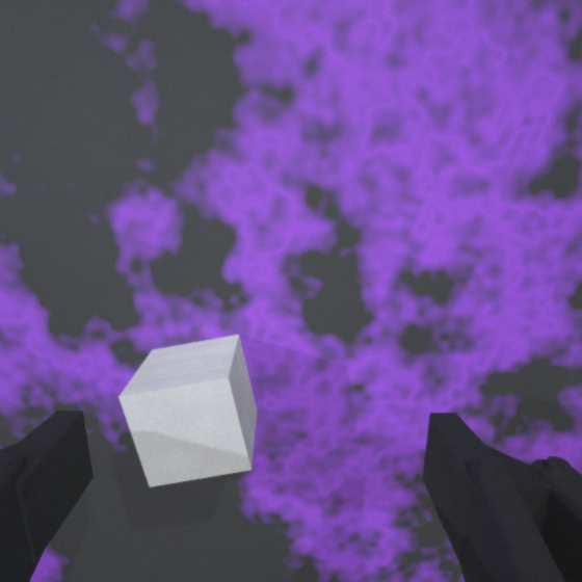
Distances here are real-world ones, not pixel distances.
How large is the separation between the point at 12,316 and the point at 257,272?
81 millimetres

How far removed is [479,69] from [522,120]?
20 millimetres

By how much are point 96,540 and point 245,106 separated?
0.556 ft

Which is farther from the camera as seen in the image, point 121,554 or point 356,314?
point 121,554

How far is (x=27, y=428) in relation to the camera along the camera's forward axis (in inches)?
5.76

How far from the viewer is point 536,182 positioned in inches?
4.98

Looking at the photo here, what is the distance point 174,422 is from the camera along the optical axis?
4.44 inches

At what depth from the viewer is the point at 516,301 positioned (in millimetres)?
137

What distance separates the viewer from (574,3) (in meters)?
0.11

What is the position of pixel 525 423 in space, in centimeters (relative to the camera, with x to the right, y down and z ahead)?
(8.6, 4.9, 15.1)

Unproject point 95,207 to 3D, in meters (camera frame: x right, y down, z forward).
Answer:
(-0.060, -0.026, 0.125)

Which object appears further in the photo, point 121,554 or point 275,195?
point 121,554

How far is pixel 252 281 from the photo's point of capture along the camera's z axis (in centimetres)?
13.3

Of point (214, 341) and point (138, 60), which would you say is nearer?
point (138, 60)

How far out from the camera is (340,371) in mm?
143

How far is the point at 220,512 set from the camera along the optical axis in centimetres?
15.9

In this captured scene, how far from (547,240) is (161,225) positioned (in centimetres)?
12.2

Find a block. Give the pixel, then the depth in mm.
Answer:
[192,412], 112 mm
